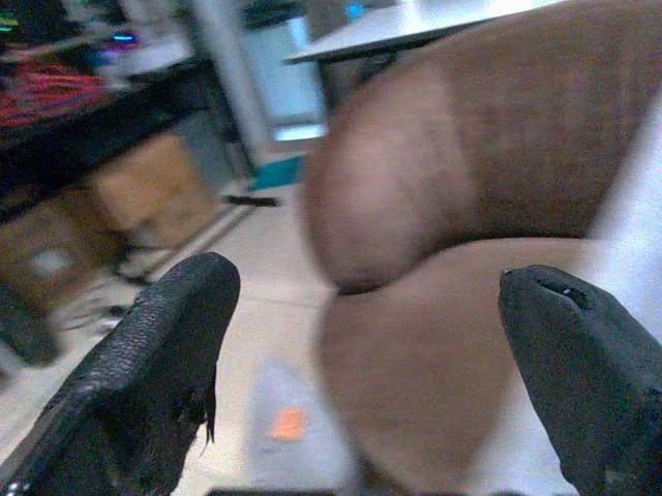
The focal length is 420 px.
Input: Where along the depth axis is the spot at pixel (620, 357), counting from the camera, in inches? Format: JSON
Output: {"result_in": 2.5}
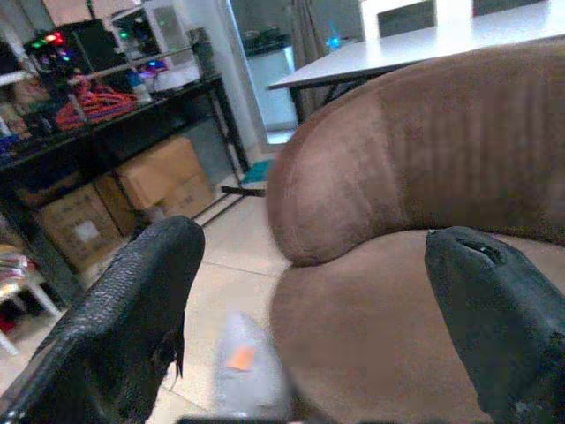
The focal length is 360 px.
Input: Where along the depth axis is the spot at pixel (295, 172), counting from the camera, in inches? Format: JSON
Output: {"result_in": 31.5}
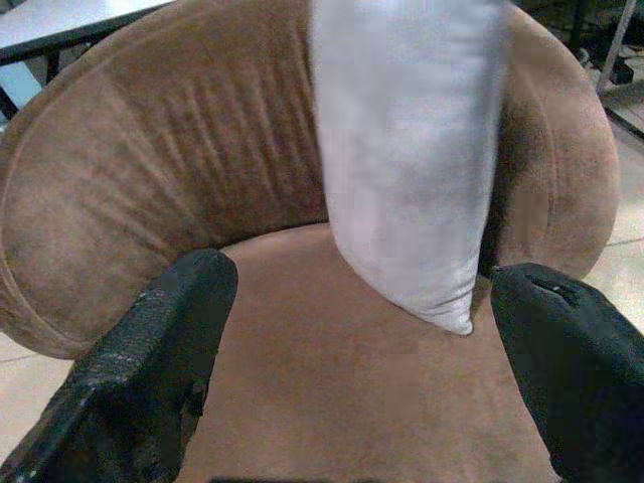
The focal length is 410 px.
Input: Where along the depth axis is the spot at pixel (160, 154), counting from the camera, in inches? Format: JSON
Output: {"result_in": 24.9}
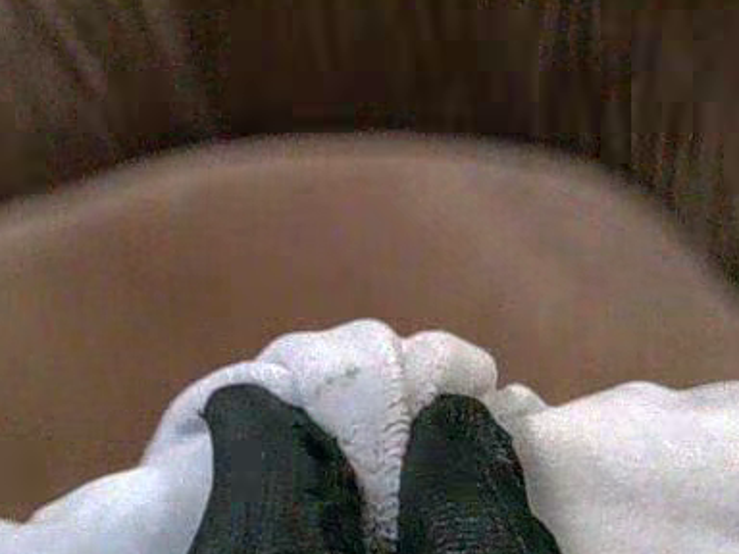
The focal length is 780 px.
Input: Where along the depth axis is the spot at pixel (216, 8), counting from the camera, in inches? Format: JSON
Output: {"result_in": 25.9}
